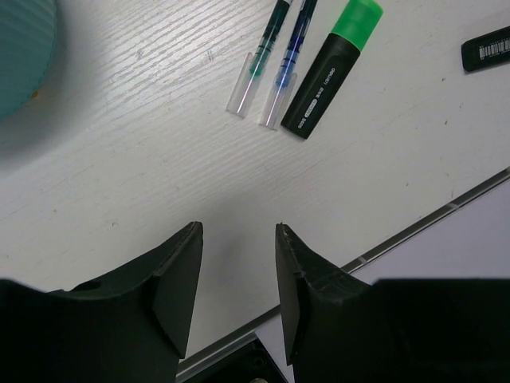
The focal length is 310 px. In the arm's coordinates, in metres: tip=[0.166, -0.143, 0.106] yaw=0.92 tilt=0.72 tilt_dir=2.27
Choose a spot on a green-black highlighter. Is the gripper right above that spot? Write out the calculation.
Green-black highlighter: at (340, 51)
Where the gripper would land: (220, 193)
Offset right in the picture ≈ 0.084 m
Offset up in the picture ≈ 0.102 m
Picture right, in the arm's axes = (cos(yaw), sin(yaw)) = (cos(0.92), sin(0.92)) = (0.606, 0.796)
Picture up, in the arm's axes = (-sin(yaw), cos(yaw)) = (-0.796, 0.606)
Move = offset right × picture right + offset up × picture up = 0.084 × (0.606, 0.796) + 0.102 × (-0.796, 0.606) = (-0.030, 0.129) m
Goal = tip + move = (0.166, -0.143) + (-0.030, 0.129) = (0.136, -0.014) m
Distance to move = √((-0.030)² + 0.129²) = 0.132 m
Lined up (within 0.02 m)? 0.132 ≥ 0.02, so no
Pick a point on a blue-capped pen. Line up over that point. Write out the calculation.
Blue-capped pen: at (285, 77)
Where the gripper would land: (220, 193)
Offset right in the picture ≈ 0.049 m
Offset up in the picture ≈ 0.085 m
Picture right, in the arm's axes = (cos(yaw), sin(yaw)) = (cos(0.92), sin(0.92)) = (0.606, 0.796)
Picture up, in the arm's axes = (-sin(yaw), cos(yaw)) = (-0.796, 0.606)
Move = offset right × picture right + offset up × picture up = 0.049 × (0.606, 0.796) + 0.085 × (-0.796, 0.606) = (-0.038, 0.091) m
Goal = tip + move = (0.166, -0.143) + (-0.038, 0.091) = (0.128, -0.052) m
Distance to move = √((-0.038)² + 0.091²) = 0.099 m
Lined up already (within 0.02 m)? 0.099 ≥ 0.02, so no
